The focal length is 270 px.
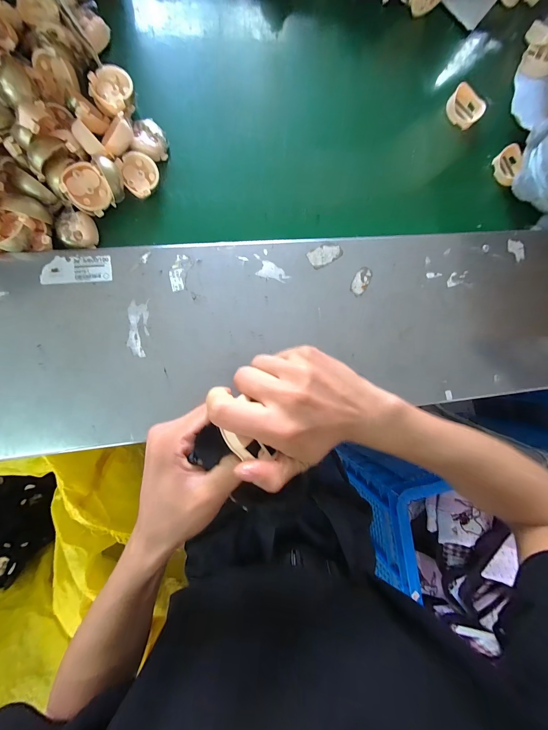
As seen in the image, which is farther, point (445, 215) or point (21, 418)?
point (445, 215)

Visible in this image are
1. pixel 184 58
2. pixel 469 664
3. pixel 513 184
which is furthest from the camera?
pixel 513 184

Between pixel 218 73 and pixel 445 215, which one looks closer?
pixel 218 73

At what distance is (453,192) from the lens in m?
0.446

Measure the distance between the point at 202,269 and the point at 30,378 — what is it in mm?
242

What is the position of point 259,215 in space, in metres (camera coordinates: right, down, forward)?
(-0.020, -0.214, 0.393)

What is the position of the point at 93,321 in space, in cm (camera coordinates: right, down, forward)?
(-21.8, -5.3, 33.2)

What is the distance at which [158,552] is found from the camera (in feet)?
0.692

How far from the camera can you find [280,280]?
362mm

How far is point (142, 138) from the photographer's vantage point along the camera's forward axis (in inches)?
13.82

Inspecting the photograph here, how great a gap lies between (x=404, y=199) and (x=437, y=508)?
26.59 inches

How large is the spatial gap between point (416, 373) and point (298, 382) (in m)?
0.263

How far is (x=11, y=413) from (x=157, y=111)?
43.6 cm

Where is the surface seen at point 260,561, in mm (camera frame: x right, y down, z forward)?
(-19, 275, 383)

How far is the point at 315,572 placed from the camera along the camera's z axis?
0.373 meters

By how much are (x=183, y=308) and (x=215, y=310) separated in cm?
3.9

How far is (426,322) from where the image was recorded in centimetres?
38.7

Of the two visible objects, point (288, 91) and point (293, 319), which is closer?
point (293, 319)

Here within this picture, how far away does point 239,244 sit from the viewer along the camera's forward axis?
0.361 m

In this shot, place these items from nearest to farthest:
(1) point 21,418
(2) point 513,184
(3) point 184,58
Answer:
1. (1) point 21,418
2. (3) point 184,58
3. (2) point 513,184

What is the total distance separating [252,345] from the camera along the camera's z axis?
0.358 metres

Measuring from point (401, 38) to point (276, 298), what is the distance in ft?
1.636

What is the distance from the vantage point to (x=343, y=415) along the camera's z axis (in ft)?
0.686
